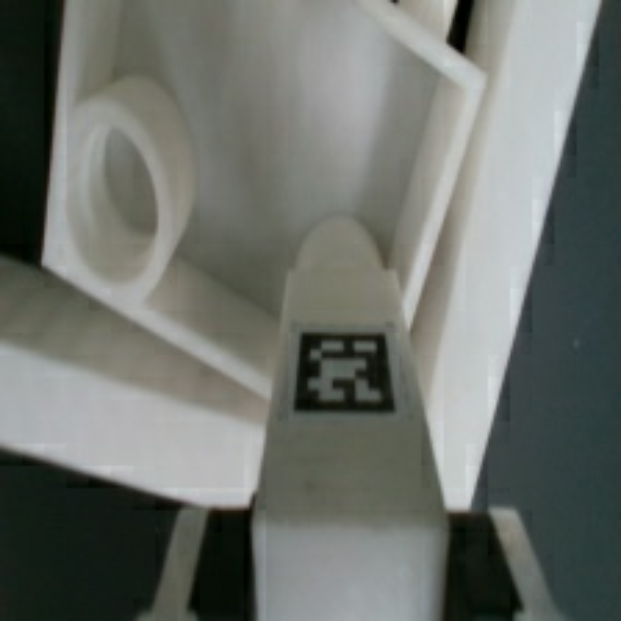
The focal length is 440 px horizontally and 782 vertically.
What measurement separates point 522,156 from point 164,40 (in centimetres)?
10.6

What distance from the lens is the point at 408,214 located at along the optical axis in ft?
0.461

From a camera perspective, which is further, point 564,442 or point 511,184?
point 564,442

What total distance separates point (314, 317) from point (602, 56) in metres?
0.110

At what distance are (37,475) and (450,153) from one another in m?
0.165

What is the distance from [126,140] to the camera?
136 millimetres

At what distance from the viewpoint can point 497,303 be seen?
13.1 cm

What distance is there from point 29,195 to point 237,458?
0.279 ft

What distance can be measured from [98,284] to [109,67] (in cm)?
3.7

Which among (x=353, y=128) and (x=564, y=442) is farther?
(x=564, y=442)

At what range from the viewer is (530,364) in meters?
0.163

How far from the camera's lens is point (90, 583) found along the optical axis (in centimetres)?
18.3

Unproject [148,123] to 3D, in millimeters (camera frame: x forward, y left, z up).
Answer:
(124, 47, 29)

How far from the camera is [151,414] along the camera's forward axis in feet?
0.453

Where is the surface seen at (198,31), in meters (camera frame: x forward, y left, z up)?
(0.134, 0.036, 0.047)

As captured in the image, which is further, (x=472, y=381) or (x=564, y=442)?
(x=564, y=442)

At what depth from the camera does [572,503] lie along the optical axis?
17.8cm

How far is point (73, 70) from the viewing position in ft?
0.389

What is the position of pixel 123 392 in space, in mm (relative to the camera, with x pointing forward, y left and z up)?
(136, 59, -15)

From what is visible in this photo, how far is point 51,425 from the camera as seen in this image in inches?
5.45

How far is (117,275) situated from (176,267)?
21 mm

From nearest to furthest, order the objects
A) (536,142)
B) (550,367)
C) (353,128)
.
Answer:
(536,142)
(353,128)
(550,367)

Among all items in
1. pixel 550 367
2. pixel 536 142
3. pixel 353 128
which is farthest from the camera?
pixel 550 367
